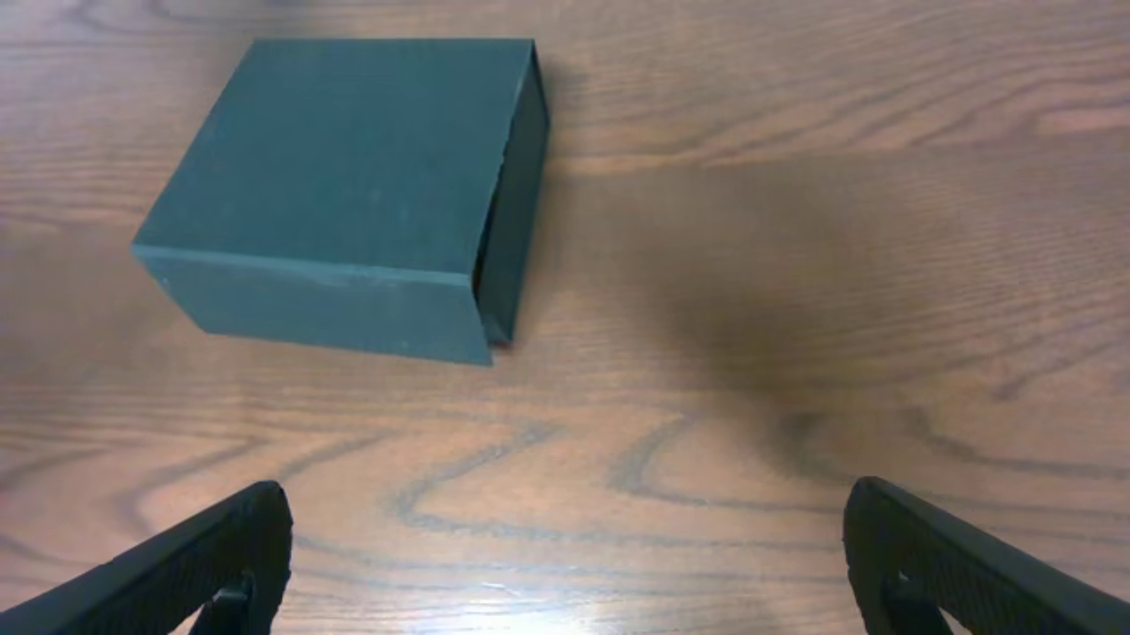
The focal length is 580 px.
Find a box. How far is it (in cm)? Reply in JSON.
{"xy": [339, 223], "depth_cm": 31.3}
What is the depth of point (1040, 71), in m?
0.399
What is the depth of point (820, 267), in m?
0.370
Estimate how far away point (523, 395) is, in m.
0.365
